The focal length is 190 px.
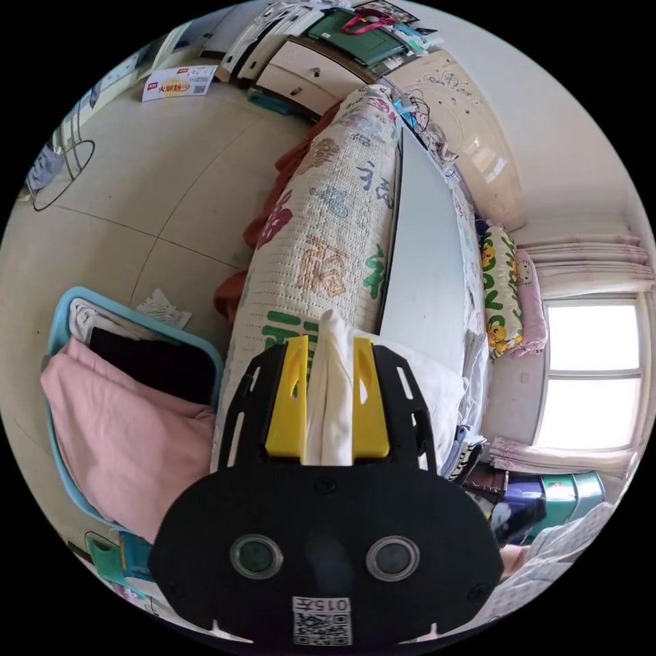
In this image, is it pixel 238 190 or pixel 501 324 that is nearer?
pixel 238 190

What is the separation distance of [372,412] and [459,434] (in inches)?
34.59

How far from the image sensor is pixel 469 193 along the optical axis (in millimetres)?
1339

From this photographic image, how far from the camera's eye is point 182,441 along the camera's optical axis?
222 mm

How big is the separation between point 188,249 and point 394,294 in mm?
727

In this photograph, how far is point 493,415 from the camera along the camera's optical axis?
1447 millimetres

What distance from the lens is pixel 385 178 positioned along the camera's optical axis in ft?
1.34

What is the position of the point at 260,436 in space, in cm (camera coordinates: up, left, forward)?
(-3.8, 2.6, 6.4)

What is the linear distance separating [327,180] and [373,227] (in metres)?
0.14

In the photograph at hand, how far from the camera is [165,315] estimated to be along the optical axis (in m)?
0.51

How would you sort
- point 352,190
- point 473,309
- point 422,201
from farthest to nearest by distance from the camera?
1. point 473,309
2. point 422,201
3. point 352,190

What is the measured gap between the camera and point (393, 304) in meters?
0.35

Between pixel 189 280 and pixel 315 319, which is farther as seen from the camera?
pixel 189 280

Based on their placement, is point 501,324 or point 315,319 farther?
point 501,324

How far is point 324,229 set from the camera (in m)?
0.29

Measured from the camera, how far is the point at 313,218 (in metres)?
0.28

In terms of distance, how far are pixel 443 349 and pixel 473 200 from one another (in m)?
2.12

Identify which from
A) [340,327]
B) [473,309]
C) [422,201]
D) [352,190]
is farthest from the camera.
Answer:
[473,309]

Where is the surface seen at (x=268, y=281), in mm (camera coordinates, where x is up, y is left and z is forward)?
(76, 87, 258)

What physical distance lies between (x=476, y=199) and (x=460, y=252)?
1522mm

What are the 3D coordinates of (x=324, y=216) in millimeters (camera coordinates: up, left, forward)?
(203, 10, 294)

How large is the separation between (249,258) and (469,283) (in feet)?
3.58

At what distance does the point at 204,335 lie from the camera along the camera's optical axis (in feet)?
1.98
